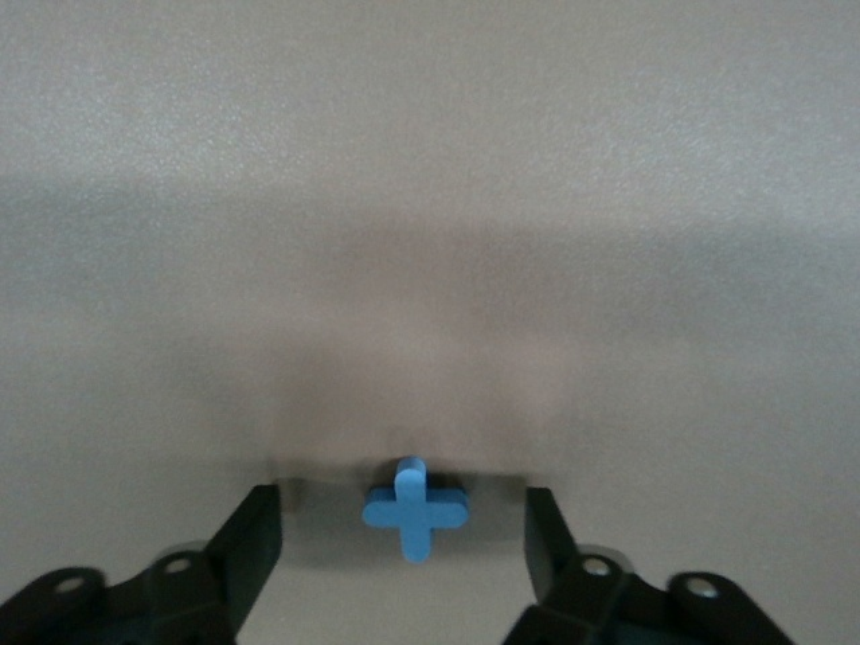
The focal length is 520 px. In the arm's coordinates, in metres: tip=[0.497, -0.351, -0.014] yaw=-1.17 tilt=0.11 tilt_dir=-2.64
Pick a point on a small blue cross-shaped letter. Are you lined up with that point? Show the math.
Small blue cross-shaped letter: pixel (410, 507)
Spot straight below the gripper: (401, 525)
Offset right in the picture ≈ 0.003 m
Offset up in the picture ≈ 0.016 m
Picture right, in the arm's axes = (cos(yaw), sin(yaw)) = (cos(-1.17), sin(-1.17)) = (0.390, -0.921)
Picture up, in the arm's axes = (-sin(yaw), cos(yaw)) = (0.921, 0.390)
Move = offset right * picture right + offset up * picture up = 0.003 * (0.390, -0.921) + 0.016 * (0.921, 0.390) = (0.016, 0.003) m
Goal = tip + move = (0.497, -0.351) + (0.016, 0.003) = (0.513, -0.348) m
Length of the move = sqrt(0.016^2 + 0.003^2) = 0.016 m
Lined up (within 0.02 m)? 0.016 < 0.02, so yes
